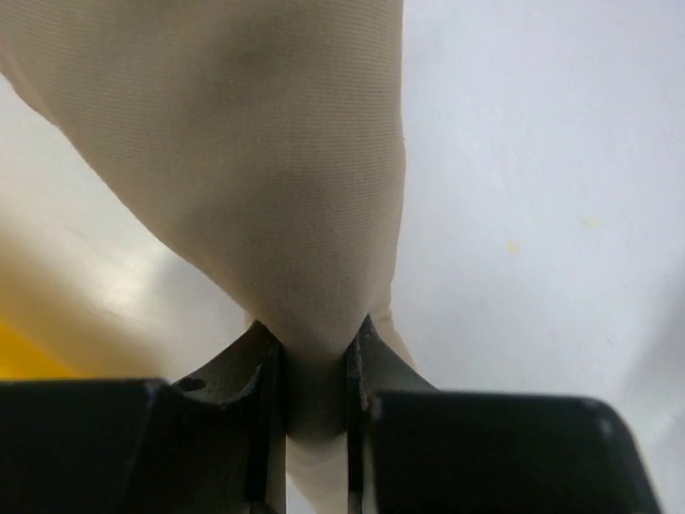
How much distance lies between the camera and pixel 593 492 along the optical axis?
0.03 m

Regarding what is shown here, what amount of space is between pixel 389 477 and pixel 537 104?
0.30 metres

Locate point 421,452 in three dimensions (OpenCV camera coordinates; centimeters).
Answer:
(0.6, 1.4, 3.1)

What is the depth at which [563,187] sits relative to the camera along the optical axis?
0.29 m

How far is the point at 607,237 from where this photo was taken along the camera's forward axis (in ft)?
0.99

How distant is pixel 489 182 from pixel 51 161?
0.24 meters

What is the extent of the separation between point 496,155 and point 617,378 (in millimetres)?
200

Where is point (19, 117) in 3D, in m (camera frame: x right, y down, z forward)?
(-0.150, -0.066, 0.193)

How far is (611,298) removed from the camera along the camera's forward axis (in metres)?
0.31

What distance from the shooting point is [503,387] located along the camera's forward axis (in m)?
0.29

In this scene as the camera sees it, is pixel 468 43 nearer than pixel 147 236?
No

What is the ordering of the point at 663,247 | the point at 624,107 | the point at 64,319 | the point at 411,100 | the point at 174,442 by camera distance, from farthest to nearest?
the point at 663,247 > the point at 624,107 > the point at 411,100 > the point at 64,319 > the point at 174,442

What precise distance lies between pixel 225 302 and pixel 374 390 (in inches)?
8.05

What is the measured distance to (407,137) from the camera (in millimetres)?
250

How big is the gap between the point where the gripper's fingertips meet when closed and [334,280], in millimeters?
54

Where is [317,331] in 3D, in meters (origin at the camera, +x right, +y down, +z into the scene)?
(-0.006, 0.017, 0.101)

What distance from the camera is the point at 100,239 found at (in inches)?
8.09

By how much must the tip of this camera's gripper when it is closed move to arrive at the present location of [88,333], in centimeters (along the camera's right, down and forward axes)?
(-12.0, 1.9, 5.7)

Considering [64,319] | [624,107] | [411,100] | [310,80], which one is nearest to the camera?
[310,80]

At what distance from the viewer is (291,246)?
0.09 metres

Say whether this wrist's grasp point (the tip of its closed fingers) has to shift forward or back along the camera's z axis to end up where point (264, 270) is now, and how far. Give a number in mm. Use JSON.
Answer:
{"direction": "back", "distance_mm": 56}

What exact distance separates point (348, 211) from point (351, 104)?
0.073 ft

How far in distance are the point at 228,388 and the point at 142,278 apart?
0.16 metres

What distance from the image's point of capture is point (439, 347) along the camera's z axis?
0.876ft

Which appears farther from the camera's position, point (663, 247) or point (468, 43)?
point (663, 247)

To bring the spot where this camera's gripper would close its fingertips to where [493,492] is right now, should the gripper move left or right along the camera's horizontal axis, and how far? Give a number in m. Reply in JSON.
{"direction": "right", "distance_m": 0.017}

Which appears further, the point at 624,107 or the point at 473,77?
the point at 624,107
